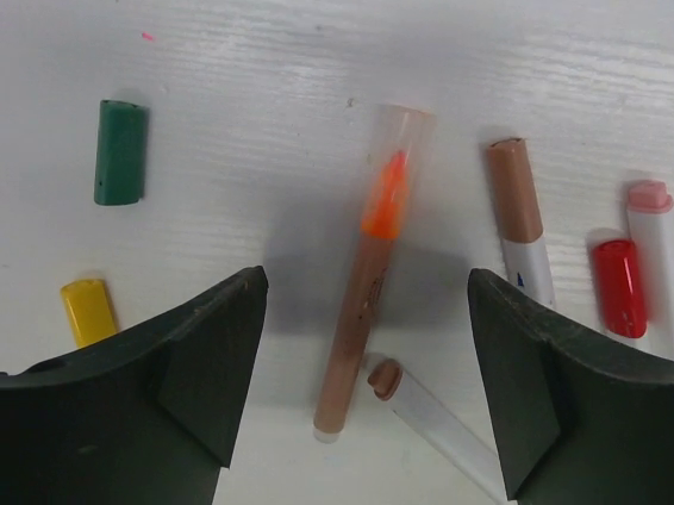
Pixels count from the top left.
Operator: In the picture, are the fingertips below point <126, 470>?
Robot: Nope.
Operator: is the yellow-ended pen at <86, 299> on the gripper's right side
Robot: Nope.
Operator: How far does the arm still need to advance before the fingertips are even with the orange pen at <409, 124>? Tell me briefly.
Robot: Approximately 0.030 m.
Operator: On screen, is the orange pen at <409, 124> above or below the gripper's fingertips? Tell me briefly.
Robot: The orange pen at <409, 124> appears above the gripper's fingertips in the image.
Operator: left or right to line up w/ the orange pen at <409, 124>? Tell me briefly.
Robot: Right, that's it.
